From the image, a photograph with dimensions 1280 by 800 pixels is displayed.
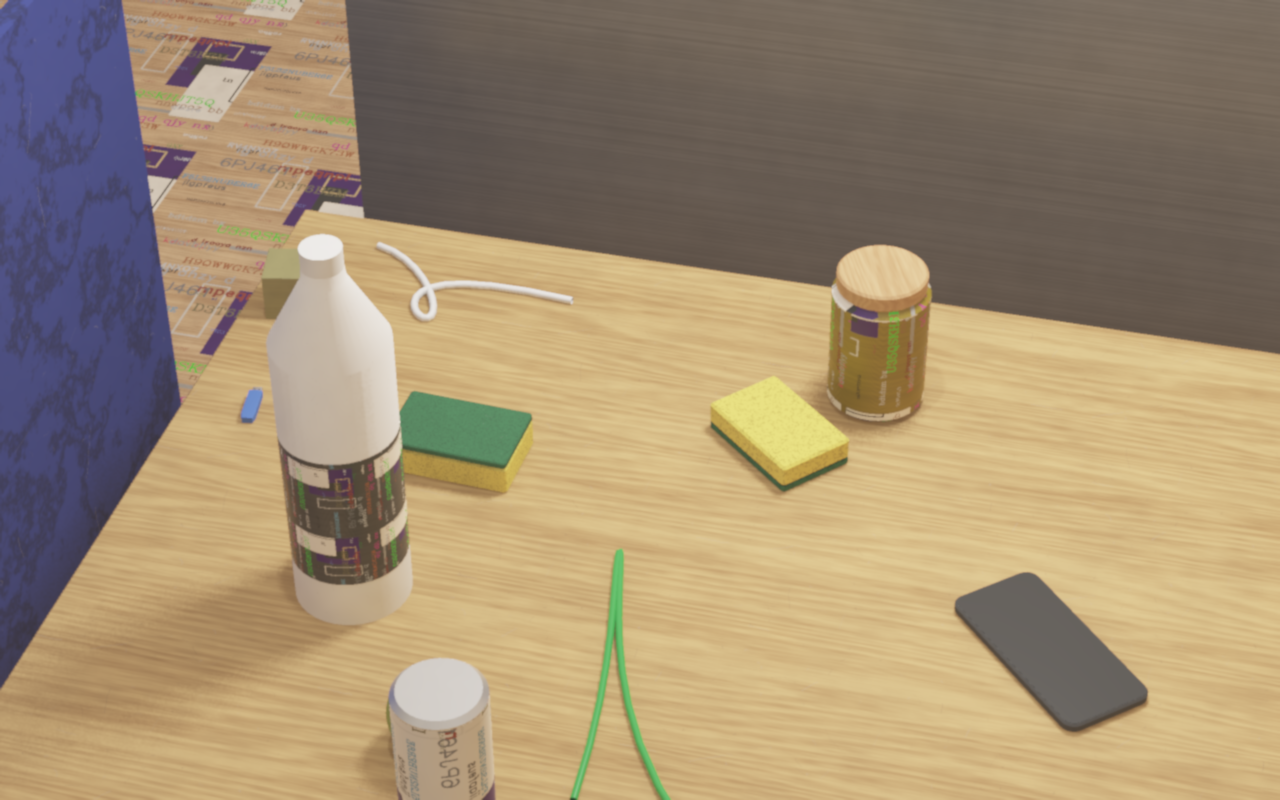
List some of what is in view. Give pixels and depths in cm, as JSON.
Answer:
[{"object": "phone", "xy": [1051, 651], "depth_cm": 190.8}]

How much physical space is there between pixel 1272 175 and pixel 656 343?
1.832 ft

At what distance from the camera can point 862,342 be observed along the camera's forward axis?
81.68 inches

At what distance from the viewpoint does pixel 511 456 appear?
205.4cm

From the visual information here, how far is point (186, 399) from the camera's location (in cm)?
215.6

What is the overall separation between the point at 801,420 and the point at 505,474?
24.0 centimetres

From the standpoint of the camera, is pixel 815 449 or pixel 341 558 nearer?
pixel 341 558

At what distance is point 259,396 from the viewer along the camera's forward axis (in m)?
2.147

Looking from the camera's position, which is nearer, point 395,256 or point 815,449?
point 815,449

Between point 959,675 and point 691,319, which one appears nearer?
point 959,675

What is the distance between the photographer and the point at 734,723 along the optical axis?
6.119 feet

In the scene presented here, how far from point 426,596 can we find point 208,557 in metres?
0.175

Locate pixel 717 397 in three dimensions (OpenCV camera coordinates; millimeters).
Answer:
(63, -2, 2154)

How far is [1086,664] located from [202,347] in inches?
65.16

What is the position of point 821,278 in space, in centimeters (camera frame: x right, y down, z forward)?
(17.1, -11.4, 247.2)

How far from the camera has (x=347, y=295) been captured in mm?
1799

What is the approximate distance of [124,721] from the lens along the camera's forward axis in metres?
1.870

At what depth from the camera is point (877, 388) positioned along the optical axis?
209.9cm
